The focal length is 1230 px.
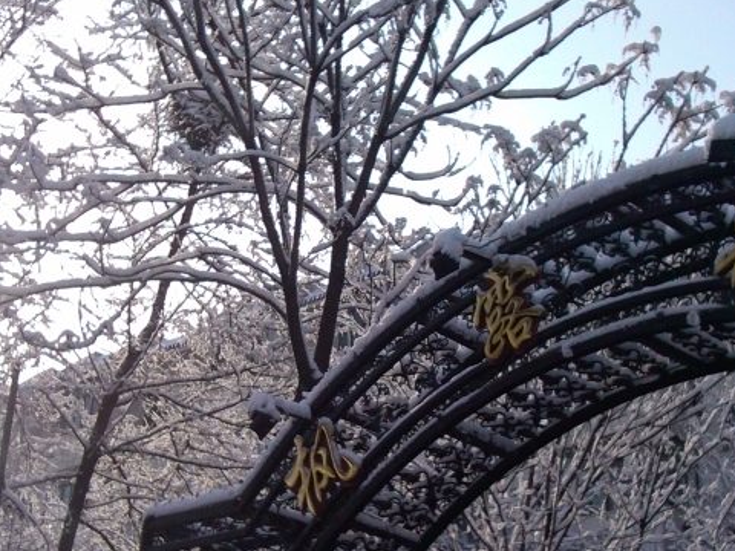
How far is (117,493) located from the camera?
583 inches

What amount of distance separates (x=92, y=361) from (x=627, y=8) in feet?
21.9

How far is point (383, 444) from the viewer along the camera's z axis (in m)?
6.80

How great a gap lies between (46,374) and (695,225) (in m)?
9.09

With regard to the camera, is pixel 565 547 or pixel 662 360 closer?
pixel 662 360

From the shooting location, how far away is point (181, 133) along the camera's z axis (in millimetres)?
11357

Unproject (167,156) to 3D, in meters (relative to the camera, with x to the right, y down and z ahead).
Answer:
(-1.54, -0.91, 9.60)

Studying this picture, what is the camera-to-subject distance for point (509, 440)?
7.04 meters

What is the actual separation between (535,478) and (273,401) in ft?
14.9

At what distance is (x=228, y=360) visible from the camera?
14.3m

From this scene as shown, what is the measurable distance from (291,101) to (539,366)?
536cm

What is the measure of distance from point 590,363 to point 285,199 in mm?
3954

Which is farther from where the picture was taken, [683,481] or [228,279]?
[683,481]

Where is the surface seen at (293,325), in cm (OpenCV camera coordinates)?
(-54, 37, 900)

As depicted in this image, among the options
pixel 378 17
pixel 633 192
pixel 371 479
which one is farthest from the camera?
pixel 378 17

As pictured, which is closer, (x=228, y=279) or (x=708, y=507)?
(x=228, y=279)

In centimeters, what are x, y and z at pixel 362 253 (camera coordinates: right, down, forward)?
(-5, -21, 1158)

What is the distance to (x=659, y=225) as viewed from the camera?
19.8 feet

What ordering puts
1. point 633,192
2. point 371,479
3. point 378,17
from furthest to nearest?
1. point 378,17
2. point 371,479
3. point 633,192

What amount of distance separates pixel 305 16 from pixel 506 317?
160 inches

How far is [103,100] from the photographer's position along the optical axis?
9.69 meters

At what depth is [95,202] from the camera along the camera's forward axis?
32.2 feet

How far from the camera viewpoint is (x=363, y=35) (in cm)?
940
